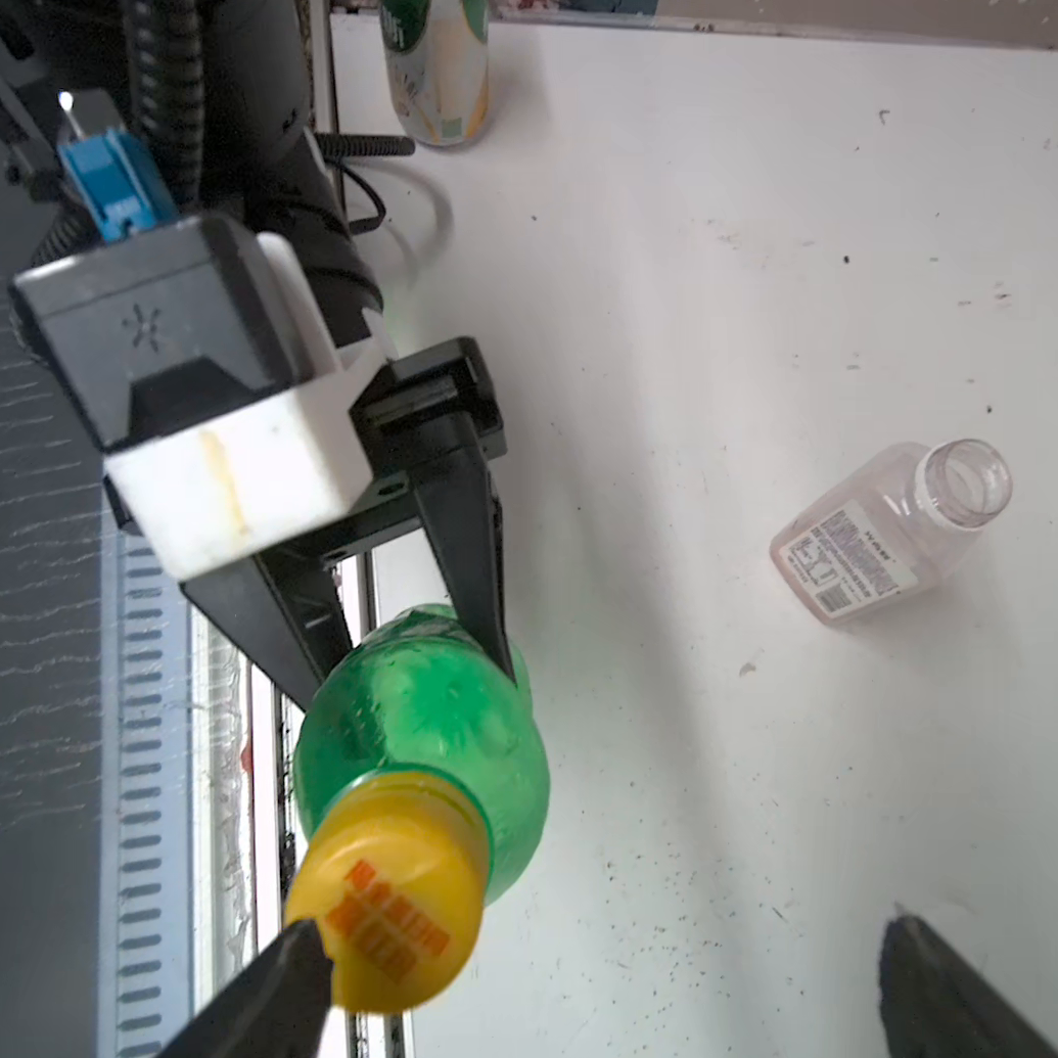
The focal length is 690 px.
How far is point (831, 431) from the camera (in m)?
0.481
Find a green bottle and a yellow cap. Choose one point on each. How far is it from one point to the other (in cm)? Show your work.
Green bottle: at (444, 836), depth ≈ 10.5 cm
Yellow cap: at (389, 883), depth ≈ 10.1 cm
Gap in the image plane ≈ 0.9 cm
Depth gap = 10.5 - 10.1 = 0.4 cm
Distance = sqrt(gap in the image plane^2 + depth gap^2) = sqrt(0.9^2 + 0.4^2) = 1.0 cm
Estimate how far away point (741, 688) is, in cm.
42.4
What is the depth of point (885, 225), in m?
0.537
